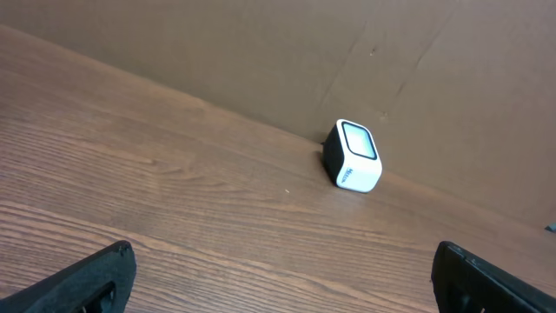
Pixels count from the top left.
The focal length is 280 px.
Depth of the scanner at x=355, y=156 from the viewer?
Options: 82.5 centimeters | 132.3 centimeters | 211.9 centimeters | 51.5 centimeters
51.5 centimeters
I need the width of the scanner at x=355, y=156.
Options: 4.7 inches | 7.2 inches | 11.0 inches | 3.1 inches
4.7 inches
